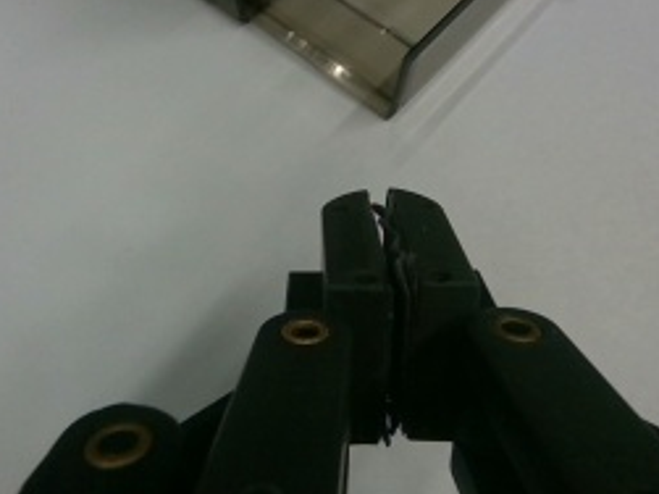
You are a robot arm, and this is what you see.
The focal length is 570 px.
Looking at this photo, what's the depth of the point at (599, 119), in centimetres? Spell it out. twenty centimetres
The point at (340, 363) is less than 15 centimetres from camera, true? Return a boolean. true
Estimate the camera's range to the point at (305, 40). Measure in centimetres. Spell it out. twenty centimetres
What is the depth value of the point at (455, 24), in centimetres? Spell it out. eighteen centimetres
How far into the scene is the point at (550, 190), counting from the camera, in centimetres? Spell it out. eighteen centimetres
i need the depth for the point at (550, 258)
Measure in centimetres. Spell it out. seventeen centimetres
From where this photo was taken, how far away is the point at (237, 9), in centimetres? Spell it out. twenty centimetres
